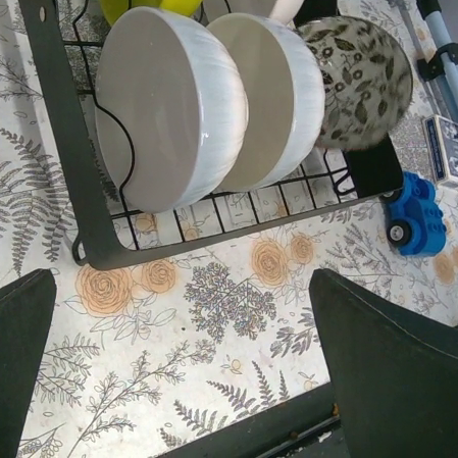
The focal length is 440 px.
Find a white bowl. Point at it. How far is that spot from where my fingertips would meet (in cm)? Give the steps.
Where the fingertips would meet: at (185, 273), depth ≈ 14.9 cm
White bowl: at (169, 88), depth ≈ 23.3 cm
Forward = object depth - fingertip depth = 23.3 - 14.9 = 8.4 cm
Right of the fingertips ≈ -0.9 cm
Down from the fingertips ≈ -8.8 cm
Straight-line distance = √(forward² + right² + down²) = √(8.4² + (-0.9)² + (-8.8)²) = 12.2 cm
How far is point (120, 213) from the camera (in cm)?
29.0
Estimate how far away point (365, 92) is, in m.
0.312
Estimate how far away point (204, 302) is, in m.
0.329
